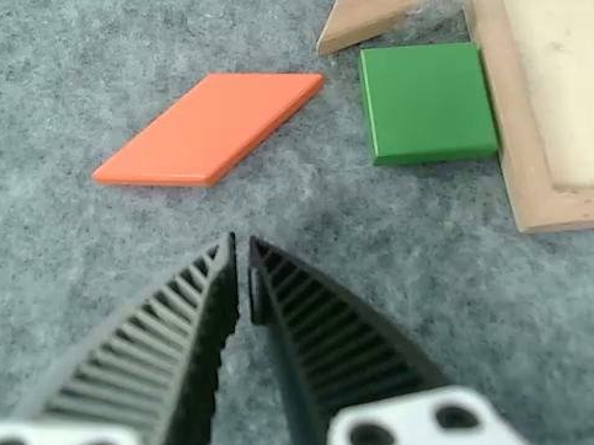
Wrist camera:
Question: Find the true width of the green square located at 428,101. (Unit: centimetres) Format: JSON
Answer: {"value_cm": 3.4}

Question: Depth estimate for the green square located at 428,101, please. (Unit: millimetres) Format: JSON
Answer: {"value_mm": 154}

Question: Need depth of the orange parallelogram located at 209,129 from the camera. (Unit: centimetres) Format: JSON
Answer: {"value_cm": 15.7}

